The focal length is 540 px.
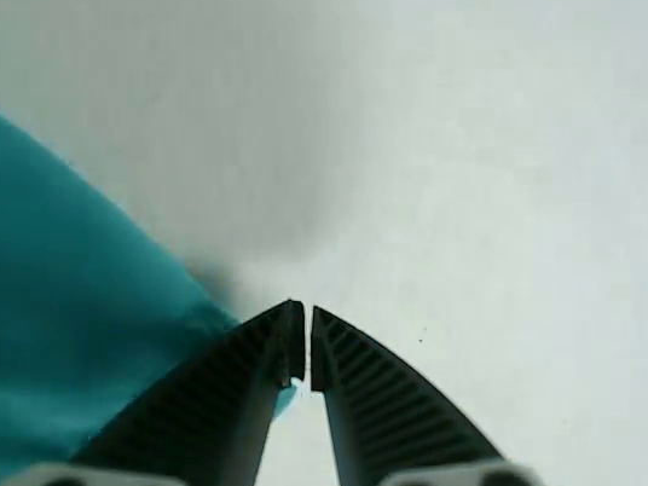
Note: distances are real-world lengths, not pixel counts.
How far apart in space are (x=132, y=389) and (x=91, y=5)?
89 millimetres

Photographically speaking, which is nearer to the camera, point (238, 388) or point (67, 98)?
point (238, 388)

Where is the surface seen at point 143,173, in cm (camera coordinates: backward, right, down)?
(-13.0, -4.3, -1.6)

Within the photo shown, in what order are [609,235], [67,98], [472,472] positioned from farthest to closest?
[609,235], [67,98], [472,472]

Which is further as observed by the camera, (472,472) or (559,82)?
(559,82)

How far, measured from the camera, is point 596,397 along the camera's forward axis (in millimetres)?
176

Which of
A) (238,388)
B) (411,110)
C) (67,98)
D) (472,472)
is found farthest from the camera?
(411,110)

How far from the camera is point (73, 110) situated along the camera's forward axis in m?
0.124

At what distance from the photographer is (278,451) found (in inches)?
5.90

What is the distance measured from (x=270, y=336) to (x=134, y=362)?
0.121 feet

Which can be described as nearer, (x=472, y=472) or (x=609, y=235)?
(x=472, y=472)

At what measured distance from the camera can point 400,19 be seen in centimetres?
14.0

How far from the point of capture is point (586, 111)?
0.159m

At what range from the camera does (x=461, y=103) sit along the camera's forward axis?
14.8 cm

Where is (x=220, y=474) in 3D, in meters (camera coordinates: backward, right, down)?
(-0.081, -0.015, 0.034)

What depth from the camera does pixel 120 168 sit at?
0.420ft

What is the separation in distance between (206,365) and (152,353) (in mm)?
30

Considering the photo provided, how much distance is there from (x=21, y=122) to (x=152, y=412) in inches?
2.83

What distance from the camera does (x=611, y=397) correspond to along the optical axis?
178mm

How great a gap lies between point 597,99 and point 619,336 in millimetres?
75

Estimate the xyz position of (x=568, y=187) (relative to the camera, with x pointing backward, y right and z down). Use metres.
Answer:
(-0.161, 0.073, -0.016)

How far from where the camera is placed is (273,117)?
135 millimetres
